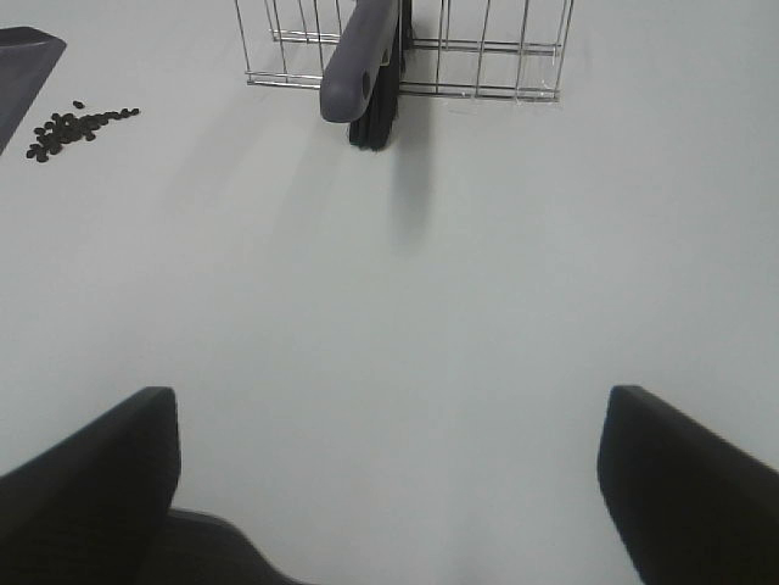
[request] Report the horizontal and vertical correction that brings the gripper in line with the brush at pixel [366, 60]. (in centimeters) Just the number. Positive means left and up.
[reply] [0.8, 5.9]
[request] What distance along the pointing axis separates the jaws from the brush at pixel [366, 60] in centimeters? Just the number.
[reply] 29.6
